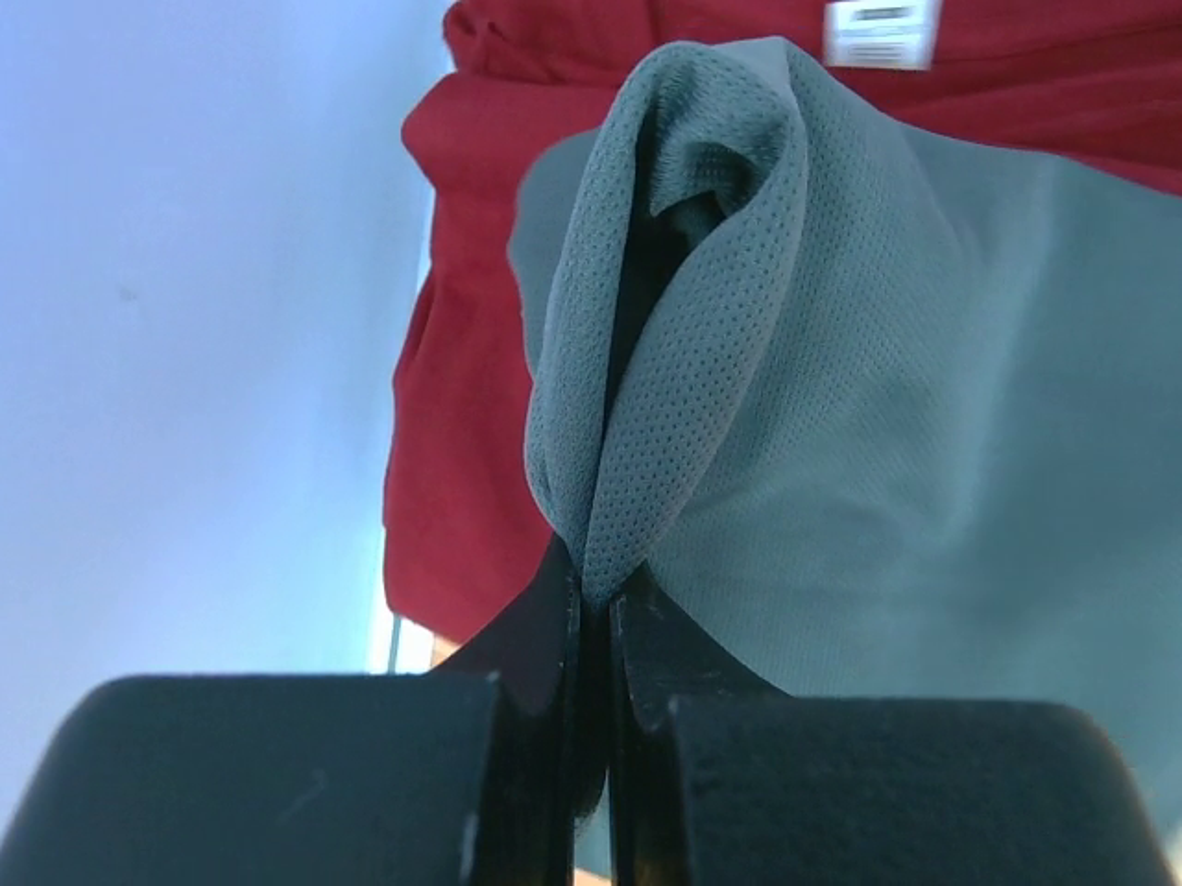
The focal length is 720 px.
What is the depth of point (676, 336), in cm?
10.9
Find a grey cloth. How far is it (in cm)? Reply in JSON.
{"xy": [889, 451], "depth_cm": 16.3}
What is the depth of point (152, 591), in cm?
22.1
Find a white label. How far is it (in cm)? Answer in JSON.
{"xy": [868, 32], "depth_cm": 19.6}
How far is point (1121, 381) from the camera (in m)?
0.178
